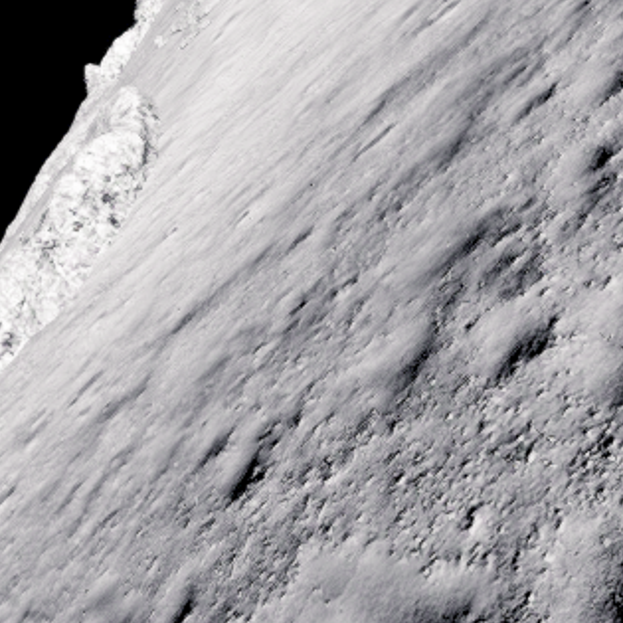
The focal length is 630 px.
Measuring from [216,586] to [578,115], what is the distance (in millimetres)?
6114

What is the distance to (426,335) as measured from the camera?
653 centimetres

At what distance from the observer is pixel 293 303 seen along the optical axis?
9.31 m

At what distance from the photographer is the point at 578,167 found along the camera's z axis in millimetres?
6673

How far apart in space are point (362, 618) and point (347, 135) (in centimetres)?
974

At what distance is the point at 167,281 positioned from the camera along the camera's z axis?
14.8m

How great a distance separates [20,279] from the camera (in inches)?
783

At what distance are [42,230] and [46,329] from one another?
3.54 meters

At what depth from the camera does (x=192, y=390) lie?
9841mm

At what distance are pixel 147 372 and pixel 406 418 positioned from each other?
7259 millimetres

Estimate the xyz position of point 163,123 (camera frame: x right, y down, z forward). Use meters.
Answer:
(-6.05, -7.70, 24.56)

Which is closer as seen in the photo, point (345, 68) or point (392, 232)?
point (392, 232)

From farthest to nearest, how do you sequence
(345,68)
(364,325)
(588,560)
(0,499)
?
(345,68) → (0,499) → (364,325) → (588,560)

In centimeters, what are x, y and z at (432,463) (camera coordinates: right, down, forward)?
(86, 111, 533)

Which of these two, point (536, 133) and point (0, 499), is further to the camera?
point (0, 499)

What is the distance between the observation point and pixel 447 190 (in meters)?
8.26

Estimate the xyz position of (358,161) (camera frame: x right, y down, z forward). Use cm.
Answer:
(81, -271, 1133)

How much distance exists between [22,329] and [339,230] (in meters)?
14.4

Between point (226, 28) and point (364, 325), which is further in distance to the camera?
point (226, 28)

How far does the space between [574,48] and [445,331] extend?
15.3 feet

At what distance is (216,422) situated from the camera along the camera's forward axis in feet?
28.1

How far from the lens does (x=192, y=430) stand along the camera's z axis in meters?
8.93

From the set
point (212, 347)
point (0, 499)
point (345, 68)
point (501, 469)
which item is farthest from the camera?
point (345, 68)
